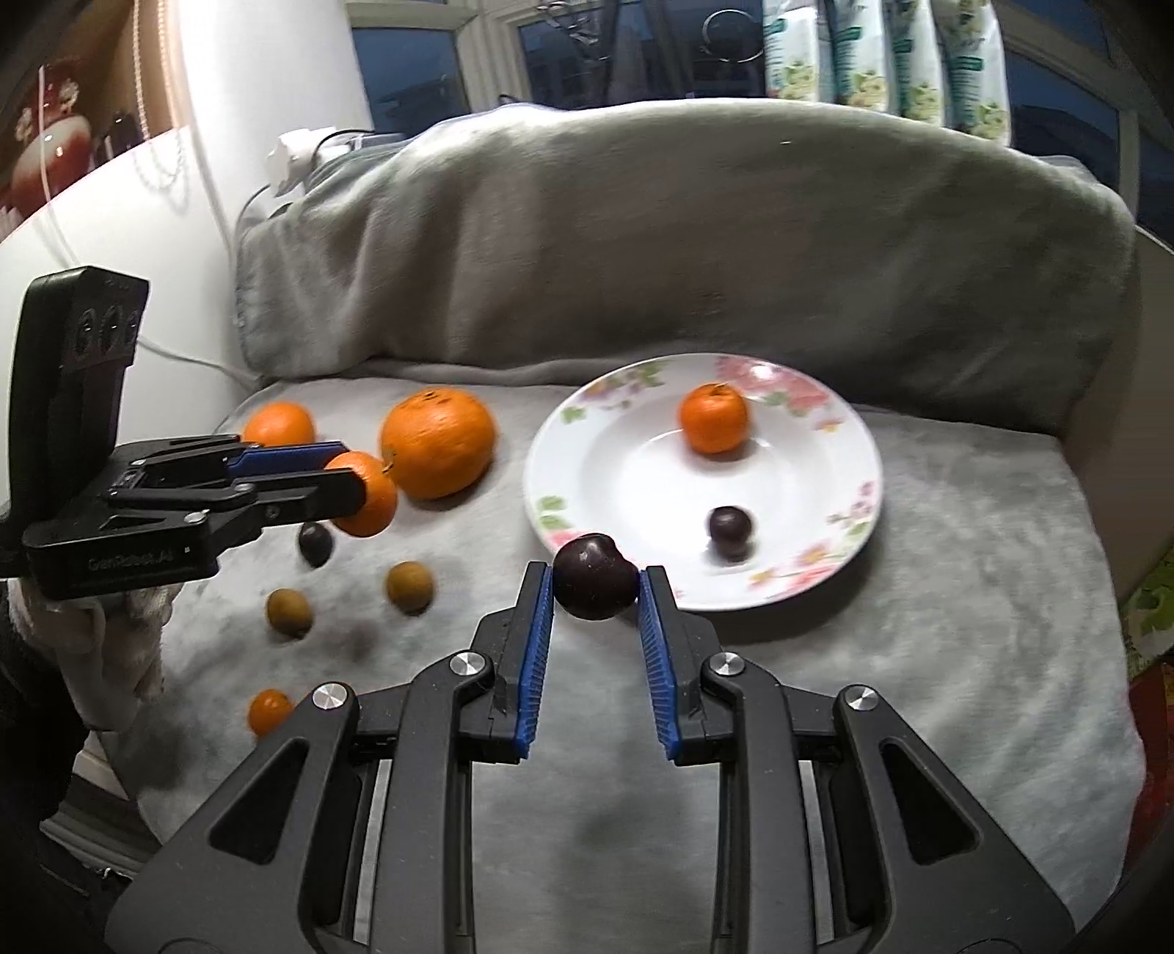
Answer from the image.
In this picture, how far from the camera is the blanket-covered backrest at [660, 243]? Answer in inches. 9.7
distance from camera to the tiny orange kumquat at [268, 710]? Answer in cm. 14.5
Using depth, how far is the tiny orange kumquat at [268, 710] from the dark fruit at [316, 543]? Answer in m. 0.114
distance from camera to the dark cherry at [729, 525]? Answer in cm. 19.3
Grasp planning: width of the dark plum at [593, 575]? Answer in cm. 2.2
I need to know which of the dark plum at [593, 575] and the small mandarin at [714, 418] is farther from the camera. small mandarin
